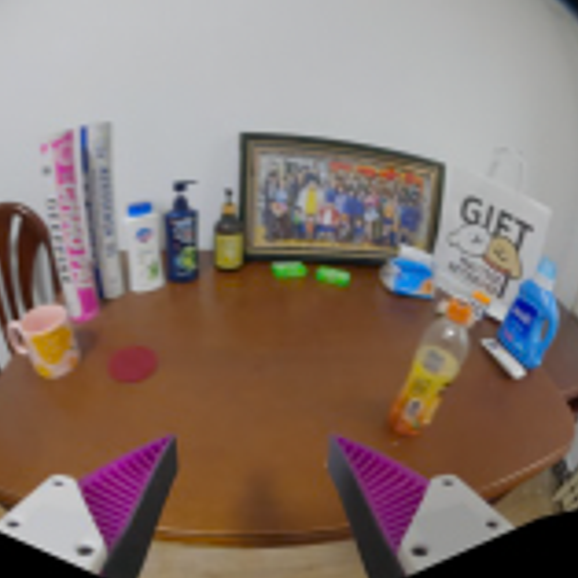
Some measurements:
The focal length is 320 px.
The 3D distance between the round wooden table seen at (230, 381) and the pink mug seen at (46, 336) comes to 30.5 cm.
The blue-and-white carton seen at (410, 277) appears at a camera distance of 79.5 cm.
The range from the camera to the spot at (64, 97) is 62.2 cm.
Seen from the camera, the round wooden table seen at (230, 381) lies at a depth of 48.1 cm.
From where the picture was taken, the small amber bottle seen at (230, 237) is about 76.5 cm away.
